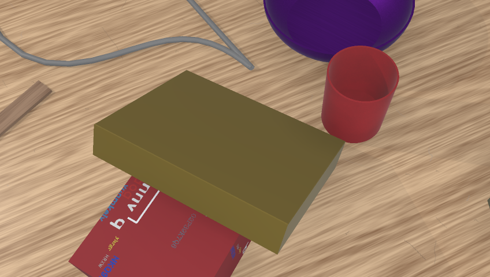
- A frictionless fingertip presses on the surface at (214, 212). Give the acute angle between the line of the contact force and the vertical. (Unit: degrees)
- About 61 degrees
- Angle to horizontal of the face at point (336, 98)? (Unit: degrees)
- About 89 degrees
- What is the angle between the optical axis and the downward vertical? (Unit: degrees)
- About 30 degrees
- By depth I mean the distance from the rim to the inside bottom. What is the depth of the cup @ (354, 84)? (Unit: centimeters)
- About 5.2 centimetres
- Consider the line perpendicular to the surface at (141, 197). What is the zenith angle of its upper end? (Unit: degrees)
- About 0 degrees
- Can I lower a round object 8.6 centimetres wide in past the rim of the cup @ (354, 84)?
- Nope
